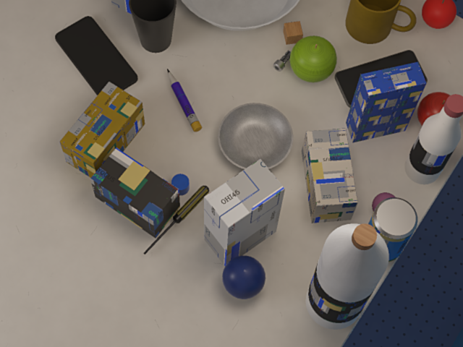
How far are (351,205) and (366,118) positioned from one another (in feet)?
0.474

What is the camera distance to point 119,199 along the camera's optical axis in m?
1.450

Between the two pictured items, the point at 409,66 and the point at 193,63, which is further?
the point at 193,63

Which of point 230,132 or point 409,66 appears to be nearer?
point 409,66

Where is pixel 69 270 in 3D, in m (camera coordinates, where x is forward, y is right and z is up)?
(1.482, -0.254, -0.151)

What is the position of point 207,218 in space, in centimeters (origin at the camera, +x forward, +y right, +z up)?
(139.9, -3.5, -6.7)

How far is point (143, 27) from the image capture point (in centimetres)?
155.2

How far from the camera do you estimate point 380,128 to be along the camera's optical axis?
1554 mm

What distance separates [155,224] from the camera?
145.8 centimetres

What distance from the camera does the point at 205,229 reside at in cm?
145.5

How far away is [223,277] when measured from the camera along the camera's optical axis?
1.437 meters

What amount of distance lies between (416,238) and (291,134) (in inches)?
41.84

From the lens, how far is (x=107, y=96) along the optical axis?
1.513 metres

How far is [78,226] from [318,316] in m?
0.406

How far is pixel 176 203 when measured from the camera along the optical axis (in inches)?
58.91

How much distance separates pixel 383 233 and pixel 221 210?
9.80 inches
